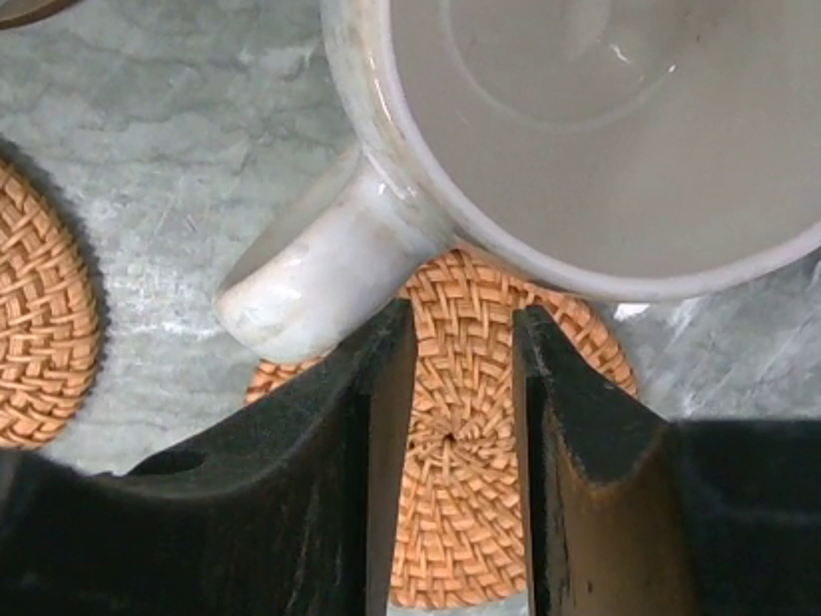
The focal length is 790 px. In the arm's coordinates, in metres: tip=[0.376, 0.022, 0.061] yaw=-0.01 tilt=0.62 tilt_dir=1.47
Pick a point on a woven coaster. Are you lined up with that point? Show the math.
Woven coaster: pixel (459, 551)
Going straight down, the gripper lands at: (468, 239)
Gap right in the picture ~ -0.003 m
Gap up in the picture ~ -0.092 m
Picture right, in the arm's axes = (cos(yaw), sin(yaw)) = (cos(-0.01), sin(-0.01)) = (1.000, -0.010)
Picture up, in the arm's axes = (-sin(yaw), cos(yaw)) = (0.010, 1.000)
Move = gap right * picture right + gap up * picture up = -0.003 * (1.000, -0.010) + (-0.092) * (0.010, 1.000) = (-0.004, -0.092) m
Goal = tip + move = (0.376, 0.022) + (-0.004, -0.092) = (0.372, -0.070) m
Distance to move = sqrt((-0.004)**2 + (-0.092)**2) = 0.092 m
Lined up (within 0.02 m)? 0.092 >= 0.02, so no
